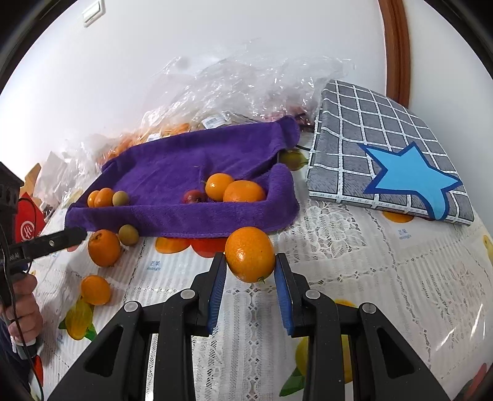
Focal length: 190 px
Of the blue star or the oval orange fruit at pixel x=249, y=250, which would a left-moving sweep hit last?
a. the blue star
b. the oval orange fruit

b

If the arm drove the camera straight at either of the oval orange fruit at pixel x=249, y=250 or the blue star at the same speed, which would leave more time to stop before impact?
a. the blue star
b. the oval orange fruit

a

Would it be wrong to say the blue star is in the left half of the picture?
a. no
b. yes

b

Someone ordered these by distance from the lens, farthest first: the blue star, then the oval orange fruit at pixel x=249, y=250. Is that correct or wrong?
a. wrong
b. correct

b

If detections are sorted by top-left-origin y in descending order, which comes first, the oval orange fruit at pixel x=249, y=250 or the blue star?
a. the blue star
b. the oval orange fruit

b

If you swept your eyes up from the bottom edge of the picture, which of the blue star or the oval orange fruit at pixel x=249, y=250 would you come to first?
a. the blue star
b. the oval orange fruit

b

